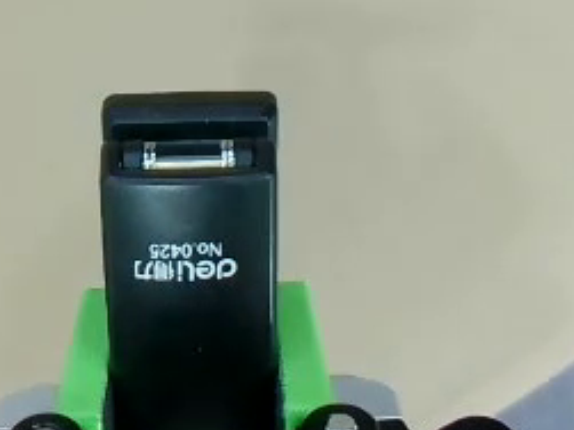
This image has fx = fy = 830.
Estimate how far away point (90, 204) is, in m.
0.412
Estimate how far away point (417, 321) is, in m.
0.431
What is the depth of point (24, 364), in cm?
43.5
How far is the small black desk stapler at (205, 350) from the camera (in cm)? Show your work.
True size ≈ 2.6 cm
Edges: (109, 352), (280, 349)
Apparent size = √((280 - 109)² + (352 - 349)²) = 171 px
Depth = focal length × true size / apparent size = 830 × 2.6 / 171 = 12.6 cm
